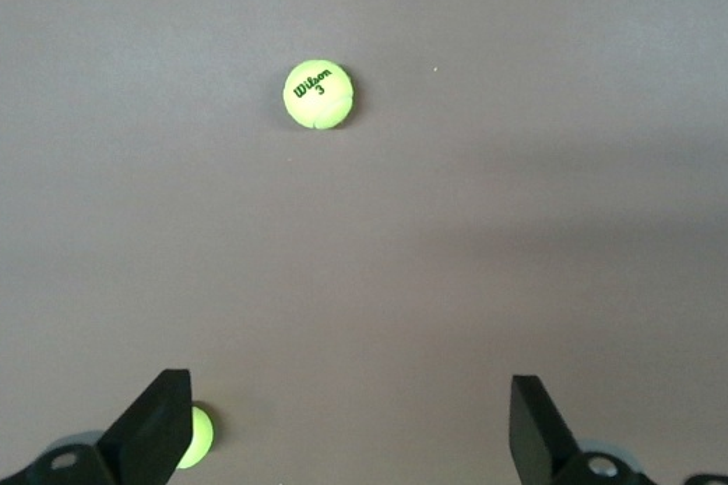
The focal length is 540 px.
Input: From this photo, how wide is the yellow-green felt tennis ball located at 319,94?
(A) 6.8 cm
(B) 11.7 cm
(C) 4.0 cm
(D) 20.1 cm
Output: (A)
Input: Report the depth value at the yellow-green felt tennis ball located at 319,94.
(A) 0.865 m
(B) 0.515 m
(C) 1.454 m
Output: (B)
